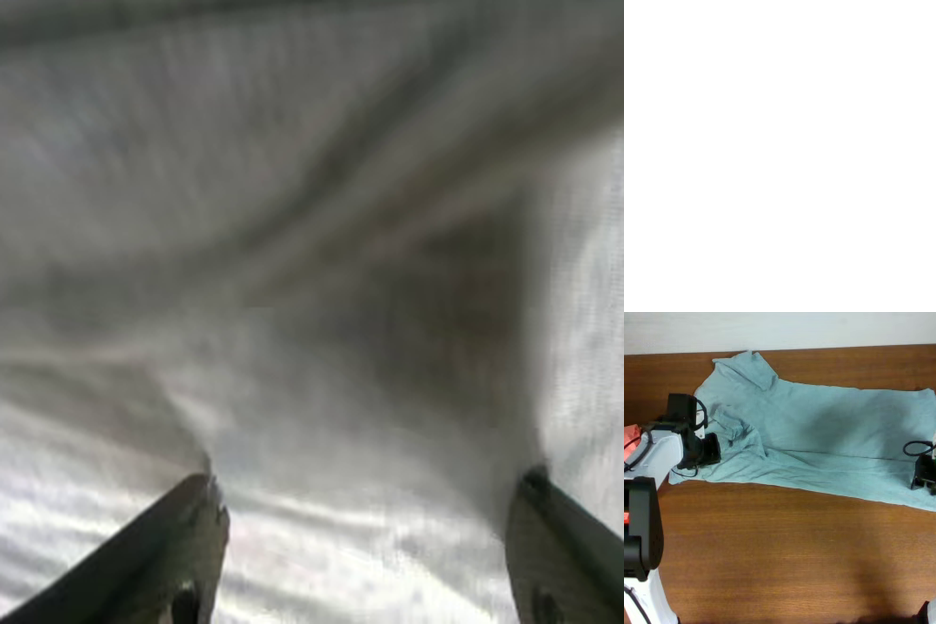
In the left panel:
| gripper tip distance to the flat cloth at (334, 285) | 0.038 meters |
